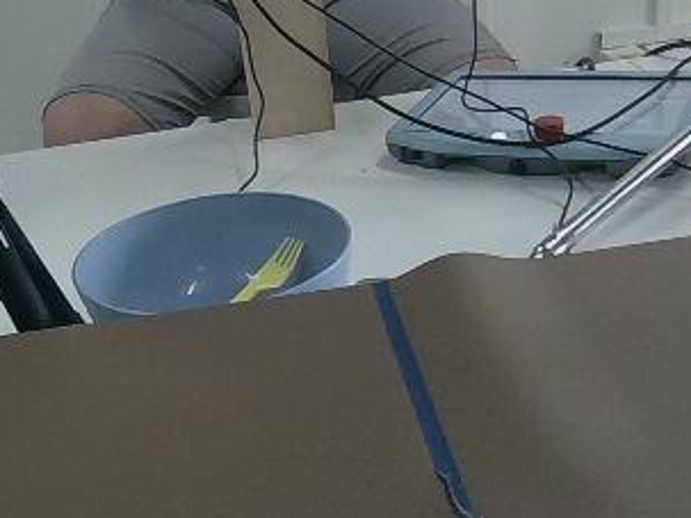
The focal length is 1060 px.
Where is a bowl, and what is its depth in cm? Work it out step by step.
Position in the image: (181, 256)
Edge pixels: (74, 271), (349, 229)
Apparent span = sqrt((349 - 74)^2 + (271 - 229)^2) = 278 px
Real span: about 19.5 cm
Depth = focal length * real span / apparent span = 1060 * 19.5 / 278 = 74.4 cm
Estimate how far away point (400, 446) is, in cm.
50.0
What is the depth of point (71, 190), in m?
1.144
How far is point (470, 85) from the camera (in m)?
1.177
